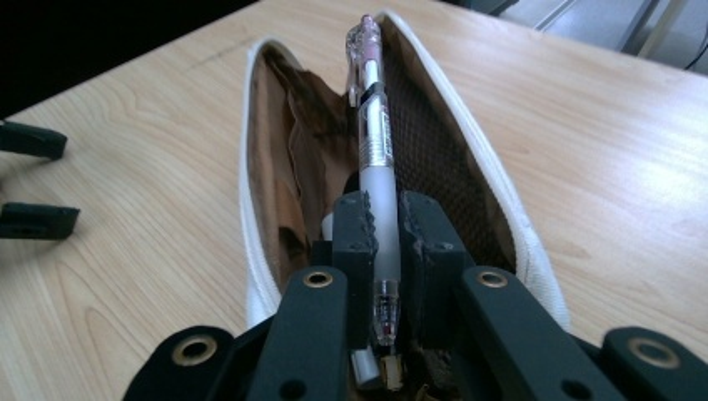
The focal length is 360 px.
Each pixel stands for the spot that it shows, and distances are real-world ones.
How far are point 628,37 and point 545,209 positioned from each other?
1471 mm

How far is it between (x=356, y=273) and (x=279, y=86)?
0.187 metres

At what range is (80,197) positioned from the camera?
27.8 cm

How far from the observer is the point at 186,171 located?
287mm

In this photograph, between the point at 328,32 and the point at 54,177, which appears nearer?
the point at 54,177

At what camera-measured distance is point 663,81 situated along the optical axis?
321mm

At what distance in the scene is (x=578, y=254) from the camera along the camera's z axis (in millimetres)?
219

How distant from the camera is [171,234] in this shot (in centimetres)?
24.9

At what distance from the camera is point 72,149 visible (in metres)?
0.316

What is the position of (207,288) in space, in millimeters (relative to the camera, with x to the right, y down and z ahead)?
(-89, 54, 222)

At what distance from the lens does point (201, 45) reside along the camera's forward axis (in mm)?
417

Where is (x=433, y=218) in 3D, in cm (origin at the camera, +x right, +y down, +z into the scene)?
(1.9, 0.4, 8.7)

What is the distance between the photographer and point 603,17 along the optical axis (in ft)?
5.372

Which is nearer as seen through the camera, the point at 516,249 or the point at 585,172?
the point at 516,249

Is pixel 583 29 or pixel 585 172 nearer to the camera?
pixel 585 172

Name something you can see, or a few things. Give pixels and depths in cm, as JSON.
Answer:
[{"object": "pen", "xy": [373, 126], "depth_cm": 12.8}, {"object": "white pencil case", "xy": [508, 226], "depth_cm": 10.5}]

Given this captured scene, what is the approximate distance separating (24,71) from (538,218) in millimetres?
676

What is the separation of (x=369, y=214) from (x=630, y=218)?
8.82 inches
